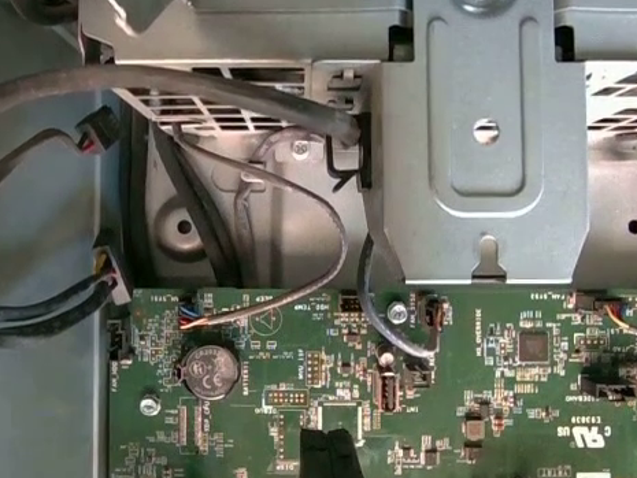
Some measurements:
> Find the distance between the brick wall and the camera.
I can't find the brick wall in this picture.
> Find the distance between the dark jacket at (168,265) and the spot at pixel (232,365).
This photo doesn't show any dark jacket.
